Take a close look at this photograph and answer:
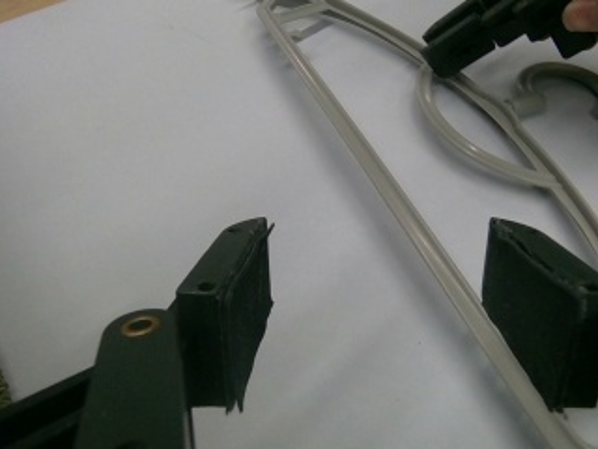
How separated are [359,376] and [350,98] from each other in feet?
0.570

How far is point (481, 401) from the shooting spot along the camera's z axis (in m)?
0.150

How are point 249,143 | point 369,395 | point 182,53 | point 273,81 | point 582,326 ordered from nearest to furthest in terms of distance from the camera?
point 582,326 < point 369,395 < point 249,143 < point 273,81 < point 182,53

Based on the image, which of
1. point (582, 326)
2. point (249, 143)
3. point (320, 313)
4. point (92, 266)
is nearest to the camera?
point (582, 326)

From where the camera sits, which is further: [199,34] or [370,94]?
[199,34]

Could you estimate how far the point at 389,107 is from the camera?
25.2cm

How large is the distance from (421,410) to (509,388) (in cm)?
3.6

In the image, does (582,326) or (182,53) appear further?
(182,53)

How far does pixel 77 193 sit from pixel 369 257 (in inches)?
6.28

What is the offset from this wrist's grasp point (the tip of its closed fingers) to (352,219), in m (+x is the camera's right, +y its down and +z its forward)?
(0.007, -0.010, 0.092)

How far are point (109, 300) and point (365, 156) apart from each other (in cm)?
14.8

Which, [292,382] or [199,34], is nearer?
[292,382]

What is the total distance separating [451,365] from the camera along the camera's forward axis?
0.158 metres

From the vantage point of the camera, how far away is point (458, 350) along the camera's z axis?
161mm

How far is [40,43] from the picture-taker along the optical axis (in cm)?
31.9

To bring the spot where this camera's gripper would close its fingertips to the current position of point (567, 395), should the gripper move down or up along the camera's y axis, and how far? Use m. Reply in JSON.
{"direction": "down", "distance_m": 0.024}

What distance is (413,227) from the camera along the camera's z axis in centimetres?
19.9

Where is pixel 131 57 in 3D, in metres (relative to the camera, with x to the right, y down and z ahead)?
(-0.119, -0.120, 0.301)

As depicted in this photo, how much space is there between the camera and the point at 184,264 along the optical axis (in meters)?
0.197

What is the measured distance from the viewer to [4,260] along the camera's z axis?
0.677ft

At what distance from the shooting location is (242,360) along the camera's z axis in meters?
0.080

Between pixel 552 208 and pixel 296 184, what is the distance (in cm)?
13.5

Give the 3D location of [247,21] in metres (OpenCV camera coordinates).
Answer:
(-0.040, -0.159, 0.321)

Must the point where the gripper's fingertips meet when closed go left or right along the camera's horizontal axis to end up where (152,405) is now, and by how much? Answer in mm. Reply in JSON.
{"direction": "left", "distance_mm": 39}

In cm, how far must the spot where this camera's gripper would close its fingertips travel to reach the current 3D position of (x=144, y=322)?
6.2

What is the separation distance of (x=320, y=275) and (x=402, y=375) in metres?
0.056

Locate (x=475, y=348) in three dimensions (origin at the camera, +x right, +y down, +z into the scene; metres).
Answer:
(0.073, 0.051, 0.161)
